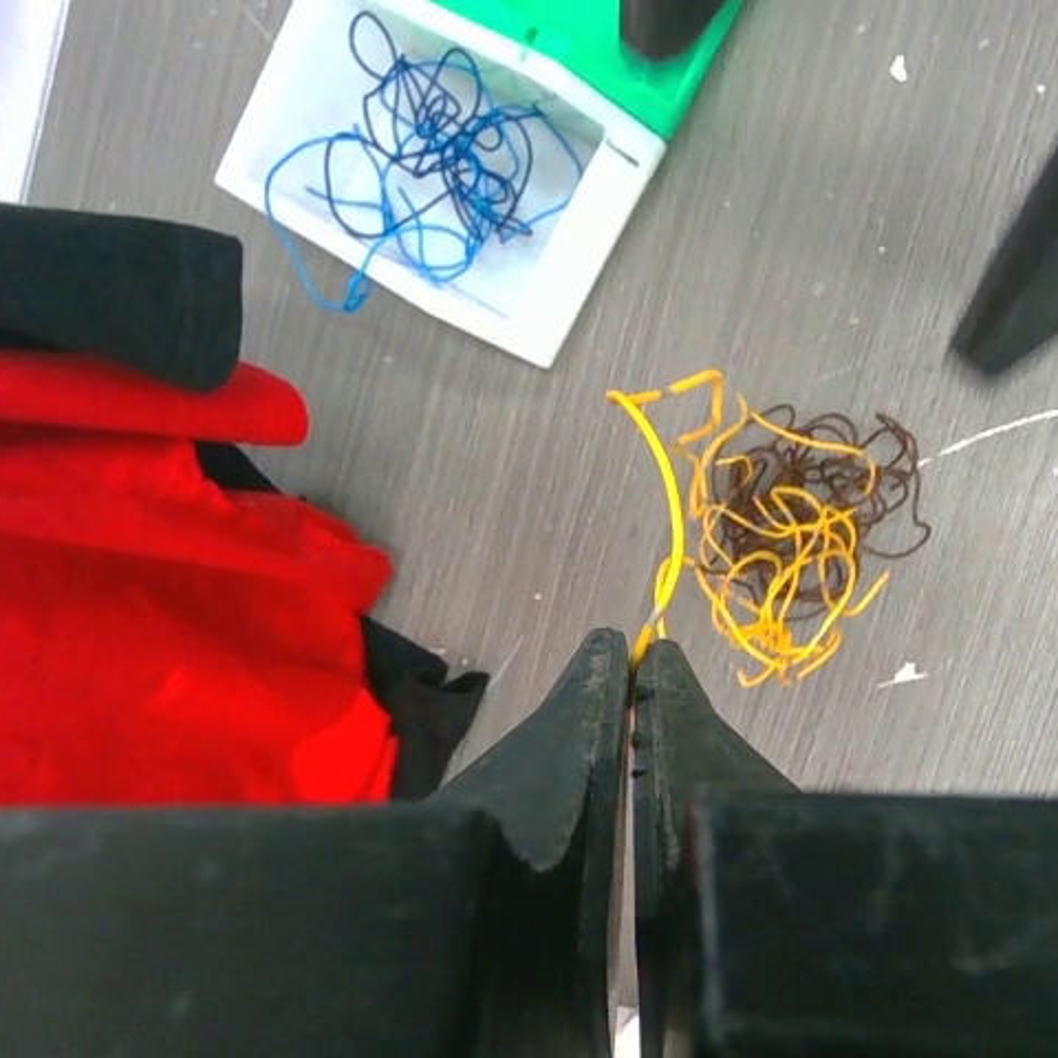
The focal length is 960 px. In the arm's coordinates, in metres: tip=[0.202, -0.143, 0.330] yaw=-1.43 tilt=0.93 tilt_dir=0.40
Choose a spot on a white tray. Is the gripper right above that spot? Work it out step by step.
White tray: pixel (285, 137)
Spot straight below the gripper: (854, 579)
Error right in the image ≈ -0.269 m
Error up in the image ≈ 0.219 m
Image right, in the arm's axes = (cos(yaw), sin(yaw)) = (cos(-1.43), sin(-1.43)) = (0.140, -0.990)
Image up, in the arm's axes = (-sin(yaw), cos(yaw)) = (0.990, 0.140)
Move = error right × image right + error up × image up = -0.269 × (0.140, -0.990) + 0.219 × (0.990, 0.140) = (0.179, 0.297) m
Goal = tip + move = (0.202, -0.143) + (0.179, 0.297) = (0.381, 0.154) m
Length of the move = √(0.179² + 0.297²) = 0.347 m
Lined up (within 0.02 m)? 0.347 ≥ 0.02, so no
